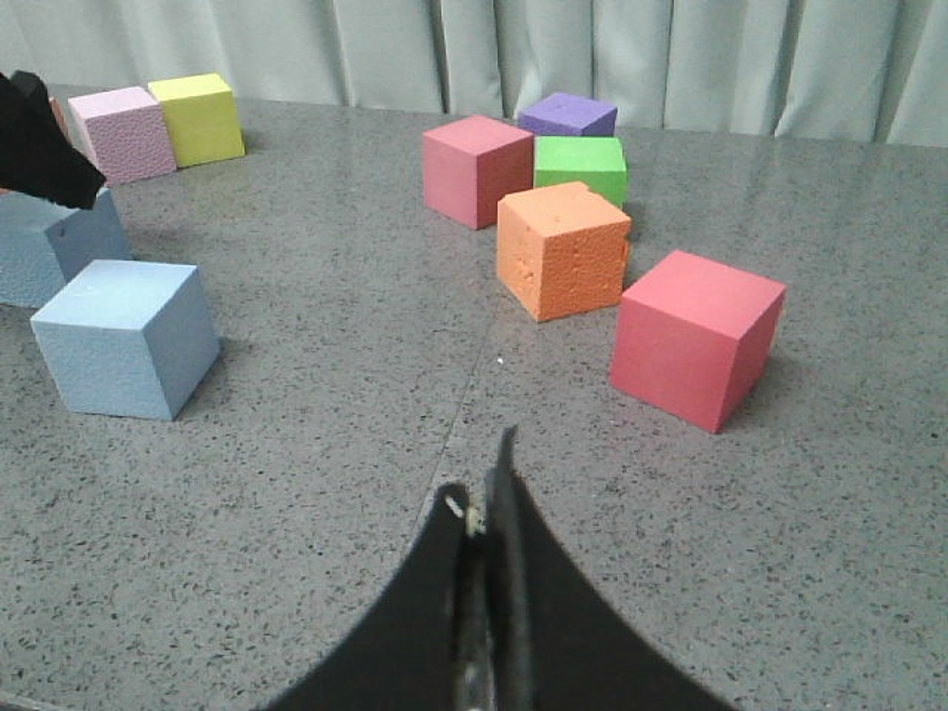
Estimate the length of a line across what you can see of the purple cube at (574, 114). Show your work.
True size ≈ 7.9 cm
Edges: (520, 114), (616, 114)
Size in the image = 616 − 520 = 96 px
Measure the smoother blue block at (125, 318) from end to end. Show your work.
True size ≈ 8.2 cm
Edges: (119, 414), (130, 261)
Size in the image = √((130 − 119)² + (414 − 261)²) = 153 px
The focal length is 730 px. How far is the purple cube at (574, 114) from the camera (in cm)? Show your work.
Distance = focal length × true size ÷ size in the image = 730 × 7.9 ÷ 96 = 60.1 cm
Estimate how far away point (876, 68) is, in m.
0.657
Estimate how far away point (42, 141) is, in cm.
38.7
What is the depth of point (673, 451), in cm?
36.2
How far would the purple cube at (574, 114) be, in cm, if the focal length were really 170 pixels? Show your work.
Distance = focal length × true size ÷ size in the image = 170 × 7.9 ÷ 96 = 14.0 cm
